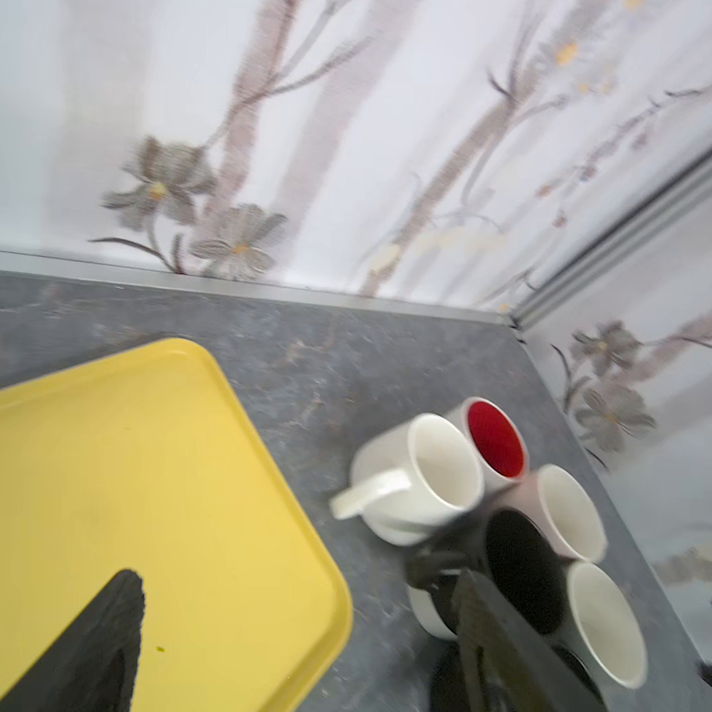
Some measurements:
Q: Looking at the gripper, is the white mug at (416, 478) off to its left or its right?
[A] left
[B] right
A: B
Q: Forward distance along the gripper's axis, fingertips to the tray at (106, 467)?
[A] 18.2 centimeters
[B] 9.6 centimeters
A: A
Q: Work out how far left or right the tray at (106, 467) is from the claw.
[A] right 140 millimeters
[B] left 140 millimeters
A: B
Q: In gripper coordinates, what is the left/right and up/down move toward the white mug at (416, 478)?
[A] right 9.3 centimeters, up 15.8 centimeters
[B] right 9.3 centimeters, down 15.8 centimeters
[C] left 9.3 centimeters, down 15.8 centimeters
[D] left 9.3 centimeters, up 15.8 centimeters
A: B
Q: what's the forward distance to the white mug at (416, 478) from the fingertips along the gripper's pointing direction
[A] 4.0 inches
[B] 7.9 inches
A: B
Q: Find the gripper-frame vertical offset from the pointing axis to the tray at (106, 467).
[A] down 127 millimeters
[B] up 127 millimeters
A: A
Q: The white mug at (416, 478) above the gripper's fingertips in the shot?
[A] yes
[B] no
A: A
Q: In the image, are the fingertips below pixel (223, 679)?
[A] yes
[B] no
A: B
